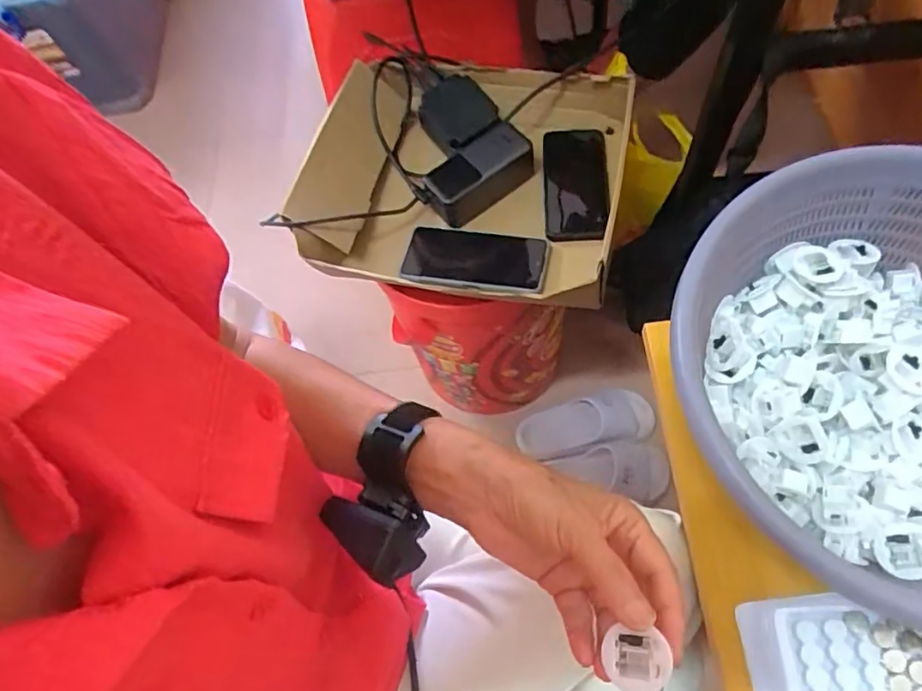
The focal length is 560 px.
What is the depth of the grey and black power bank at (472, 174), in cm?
66.1
